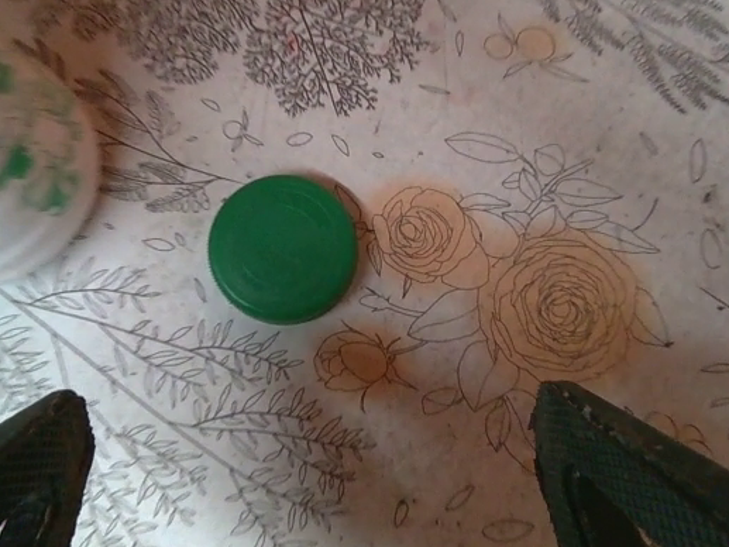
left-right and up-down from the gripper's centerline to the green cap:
Left 0.007 m, up 0.001 m.
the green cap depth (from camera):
0.147 m.
